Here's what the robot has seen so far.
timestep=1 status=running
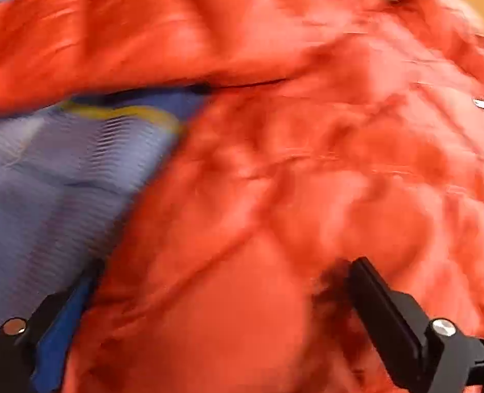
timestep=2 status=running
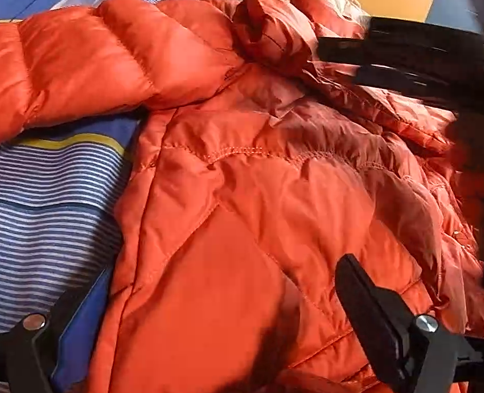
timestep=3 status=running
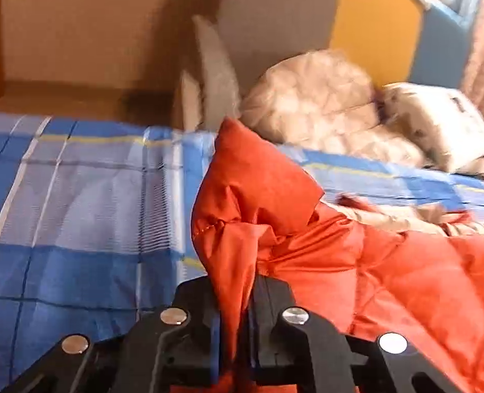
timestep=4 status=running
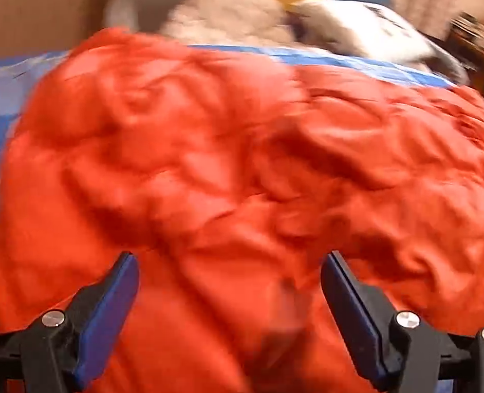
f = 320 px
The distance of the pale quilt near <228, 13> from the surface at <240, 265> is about 0.879 meters.
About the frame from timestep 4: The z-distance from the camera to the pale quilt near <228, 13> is 0.812 meters.
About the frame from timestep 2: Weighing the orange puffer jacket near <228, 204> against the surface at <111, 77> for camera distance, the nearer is the orange puffer jacket near <228, 204>.
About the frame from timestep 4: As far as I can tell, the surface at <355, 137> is 0.166 meters from the camera.
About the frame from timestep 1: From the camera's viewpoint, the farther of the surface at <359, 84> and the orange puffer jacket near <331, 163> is the surface at <359, 84>.
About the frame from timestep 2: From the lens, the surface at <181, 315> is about 0.097 meters away.
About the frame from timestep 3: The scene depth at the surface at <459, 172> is 0.792 meters.
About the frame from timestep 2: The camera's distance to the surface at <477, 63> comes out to 0.097 meters.
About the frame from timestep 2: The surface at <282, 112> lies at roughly 0.204 meters from the camera.
